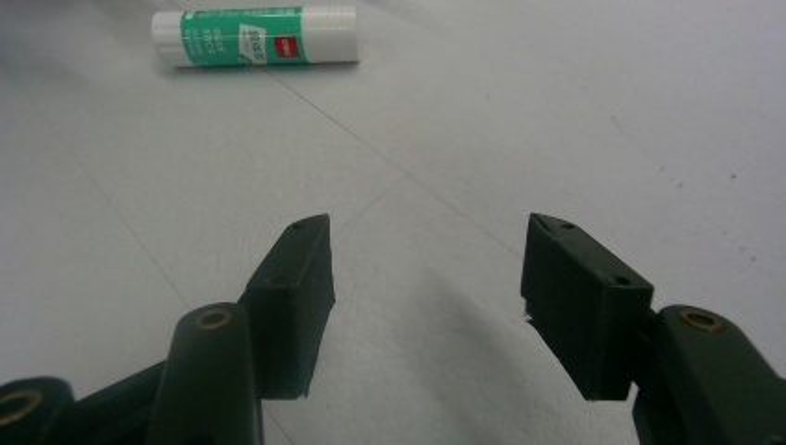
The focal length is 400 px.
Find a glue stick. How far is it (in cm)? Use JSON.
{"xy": [293, 34], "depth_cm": 18.7}
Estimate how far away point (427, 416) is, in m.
0.12
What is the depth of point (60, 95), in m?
0.20
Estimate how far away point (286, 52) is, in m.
0.19
